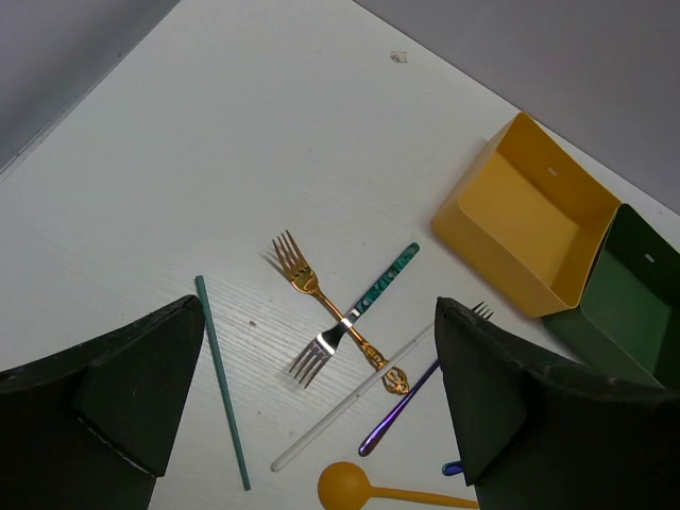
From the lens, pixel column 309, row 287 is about 42.1 centimeters away.
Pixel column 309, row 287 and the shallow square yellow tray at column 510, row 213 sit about 30.9 centimeters from each other.
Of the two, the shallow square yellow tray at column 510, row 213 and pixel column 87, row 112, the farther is the shallow square yellow tray at column 510, row 213.
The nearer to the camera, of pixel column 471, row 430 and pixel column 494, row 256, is pixel column 471, row 430.
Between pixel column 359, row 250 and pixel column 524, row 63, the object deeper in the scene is pixel column 524, row 63.
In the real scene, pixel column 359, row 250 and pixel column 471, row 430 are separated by 35.4 centimeters, point to point.
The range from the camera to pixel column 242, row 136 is 45.8 centimeters.
